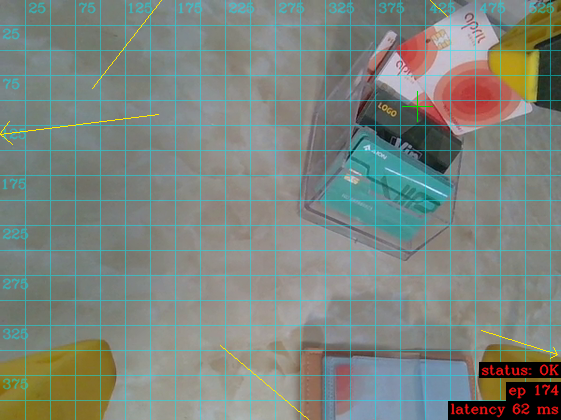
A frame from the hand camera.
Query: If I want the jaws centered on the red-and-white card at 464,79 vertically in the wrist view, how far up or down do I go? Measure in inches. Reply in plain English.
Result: Looks like 2.1 inches up.
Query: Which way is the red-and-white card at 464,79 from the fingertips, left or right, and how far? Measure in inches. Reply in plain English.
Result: About 4.4 inches to the right.
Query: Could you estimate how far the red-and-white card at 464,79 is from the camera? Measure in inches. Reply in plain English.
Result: Roughly 9.6 inches from the viewpoint.
